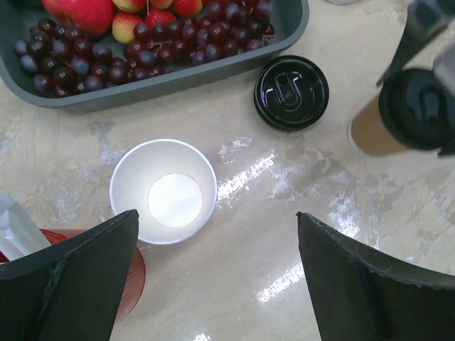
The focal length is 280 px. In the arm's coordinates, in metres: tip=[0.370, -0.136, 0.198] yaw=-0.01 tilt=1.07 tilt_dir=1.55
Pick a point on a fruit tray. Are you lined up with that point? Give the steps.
Fruit tray: at (18, 17)
Going straight down, the gripper lands at: (218, 229)
Error right in the picture ≈ -0.248 m
Error up in the picture ≈ 0.252 m
Picture right, in the arm's axes = (cos(yaw), sin(yaw)) = (cos(-0.01), sin(-0.01)) = (1.000, -0.010)
Picture up, in the arm's axes = (-sin(yaw), cos(yaw)) = (0.010, 1.000)
Move = error right × picture right + error up × picture up = -0.248 × (1.000, -0.010) + 0.252 × (0.010, 1.000) = (-0.245, 0.254) m
New position = tip + move = (0.370, -0.136) + (-0.245, 0.254) = (0.125, 0.118) m
Distance to move = √((-0.245)² + 0.254²) = 0.353 m
Lined up (within 0.02 m)? 0.353 ≥ 0.02, so no
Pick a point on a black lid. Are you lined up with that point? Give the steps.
Black lid: at (416, 106)
Going straight down, the gripper lands at: (218, 229)
Error right in the picture ≈ 0.186 m
Error up in the picture ≈ 0.111 m
Picture right, in the arm's axes = (cos(yaw), sin(yaw)) = (cos(-0.01), sin(-0.01)) = (1.000, -0.010)
Picture up, in the arm's axes = (-sin(yaw), cos(yaw)) = (0.010, 1.000)
Move = error right × picture right + error up × picture up = 0.186 × (1.000, -0.010) + 0.111 × (0.010, 1.000) = (0.187, 0.109) m
New position = tip + move = (0.370, -0.136) + (0.187, 0.109) = (0.557, -0.027) m
Distance to move = √(0.187² + 0.109²) = 0.216 m
Lined up (within 0.02 m)? 0.216 ≥ 0.02, so no
